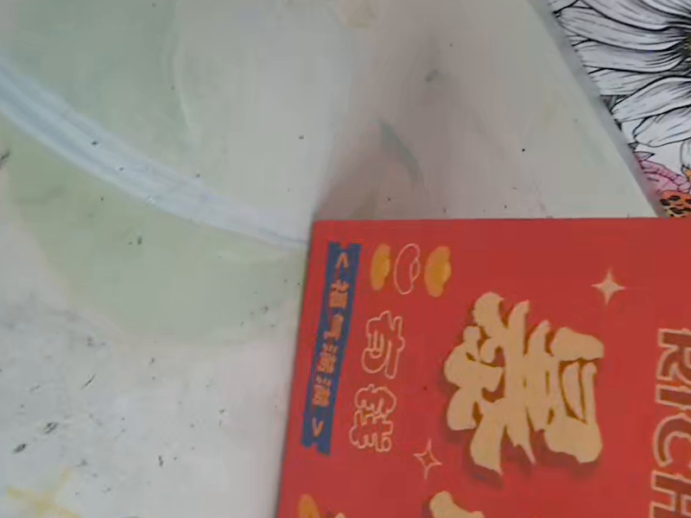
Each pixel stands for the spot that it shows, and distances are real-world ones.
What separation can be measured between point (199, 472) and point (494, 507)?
155 mm

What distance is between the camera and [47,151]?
0.262 metres

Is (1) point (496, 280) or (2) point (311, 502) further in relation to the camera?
(2) point (311, 502)

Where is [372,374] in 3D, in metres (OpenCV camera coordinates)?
(0.015, 0.051, 0.282)

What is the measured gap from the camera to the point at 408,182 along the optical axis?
385mm

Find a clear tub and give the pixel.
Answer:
[83,129]

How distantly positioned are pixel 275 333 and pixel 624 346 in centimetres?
19.4

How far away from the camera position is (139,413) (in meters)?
0.289

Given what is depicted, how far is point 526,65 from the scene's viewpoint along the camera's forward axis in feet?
1.501

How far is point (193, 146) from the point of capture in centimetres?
29.7

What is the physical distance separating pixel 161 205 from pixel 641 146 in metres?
0.528

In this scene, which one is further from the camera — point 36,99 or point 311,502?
point 311,502

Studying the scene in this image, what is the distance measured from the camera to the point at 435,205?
401mm

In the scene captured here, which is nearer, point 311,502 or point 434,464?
point 434,464

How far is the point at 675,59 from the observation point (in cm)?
48.1

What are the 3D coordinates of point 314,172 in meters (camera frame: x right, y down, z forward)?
(-0.015, -0.047, 0.340)

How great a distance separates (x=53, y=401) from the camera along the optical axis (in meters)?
0.268

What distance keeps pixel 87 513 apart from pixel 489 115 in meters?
0.337
